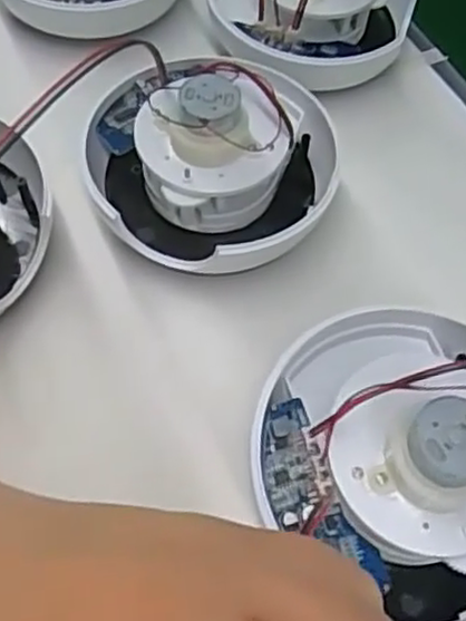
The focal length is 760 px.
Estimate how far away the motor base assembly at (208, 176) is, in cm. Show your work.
Endpoints: (83, 167), (338, 167)
Real size ≈ 10.8 cm
Size in the image = 338 - 83 = 255 px
Distance from the camera = focal length × real size / size in the image = 760 × 10.8 / 255 = 32.2 cm
